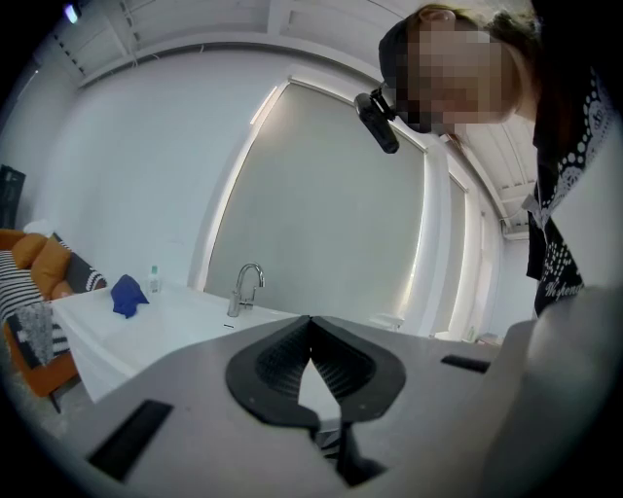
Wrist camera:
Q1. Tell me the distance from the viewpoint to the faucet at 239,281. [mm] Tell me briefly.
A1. The faucet at 239,281 sits about 571 mm away.

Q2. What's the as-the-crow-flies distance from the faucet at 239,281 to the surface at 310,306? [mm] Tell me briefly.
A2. About 499 mm, straight-line.

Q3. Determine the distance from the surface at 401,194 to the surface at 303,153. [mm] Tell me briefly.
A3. Roughly 889 mm in a straight line.

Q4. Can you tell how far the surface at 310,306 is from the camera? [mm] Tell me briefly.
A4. Maybe 897 mm.

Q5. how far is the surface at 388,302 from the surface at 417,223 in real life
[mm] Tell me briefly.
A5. That's roughly 760 mm.

